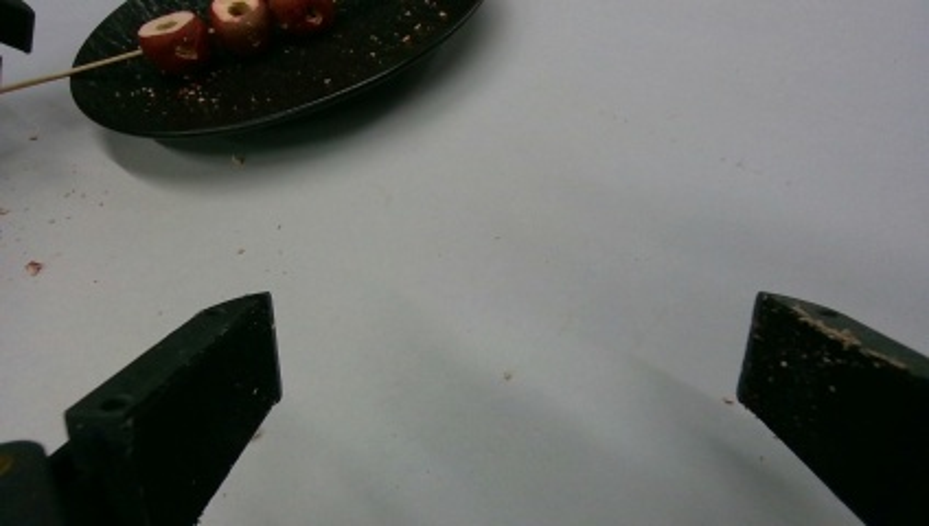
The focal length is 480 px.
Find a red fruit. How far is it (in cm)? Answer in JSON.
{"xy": [176, 33], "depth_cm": 21.3}
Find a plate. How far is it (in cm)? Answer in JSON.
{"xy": [250, 93], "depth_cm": 20.8}
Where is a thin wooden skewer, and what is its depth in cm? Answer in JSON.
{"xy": [134, 53], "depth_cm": 23.5}
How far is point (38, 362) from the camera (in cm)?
15.1
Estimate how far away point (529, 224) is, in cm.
15.3
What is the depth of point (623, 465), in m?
0.107
